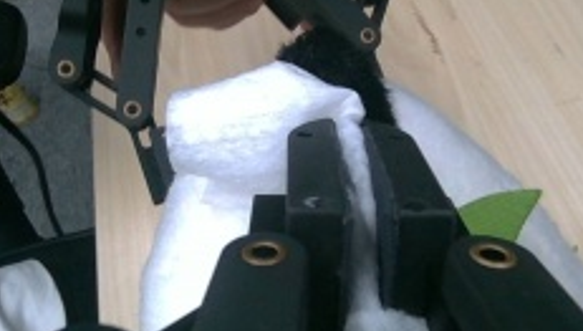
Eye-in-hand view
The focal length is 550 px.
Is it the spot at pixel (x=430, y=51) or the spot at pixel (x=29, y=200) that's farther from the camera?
the spot at pixel (x=29, y=200)
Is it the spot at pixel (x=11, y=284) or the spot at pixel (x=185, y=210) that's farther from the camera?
the spot at pixel (x=11, y=284)
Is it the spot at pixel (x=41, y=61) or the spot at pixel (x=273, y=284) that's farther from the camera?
the spot at pixel (x=41, y=61)
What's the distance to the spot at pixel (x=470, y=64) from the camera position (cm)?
approx. 39.3 centimetres
